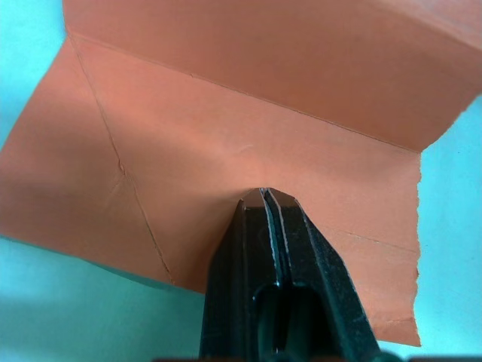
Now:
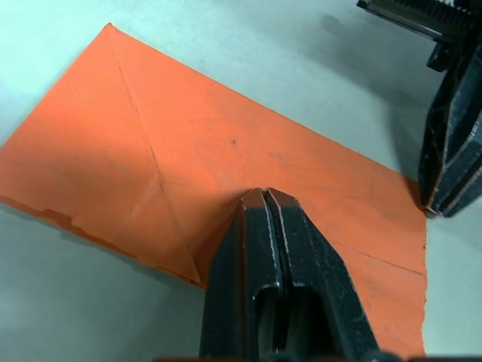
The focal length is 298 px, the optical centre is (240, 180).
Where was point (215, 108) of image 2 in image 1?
[185, 90]
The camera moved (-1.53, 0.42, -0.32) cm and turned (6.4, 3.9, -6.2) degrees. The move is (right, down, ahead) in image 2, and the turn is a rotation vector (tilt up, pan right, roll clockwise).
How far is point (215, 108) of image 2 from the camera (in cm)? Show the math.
Same point in image 1: (185, 90)
Lens distortion: small
Corrected for the turn = (185, 90) rotated by (-6.4, -3.9, 6.2) degrees = (174, 118)
Shift in x = 174 − 215 = -41 px
Pixels from centre = 174 − 240 = -66 px
Depth = (focal length × move right − pixels from centre × move ahead) / shift = (298 × (-1.53) − (-66) × (-0.32)) / (-41) = (-455.94 − 21.12) / (-41) = -477.06 / (-41) = 11.6 cm
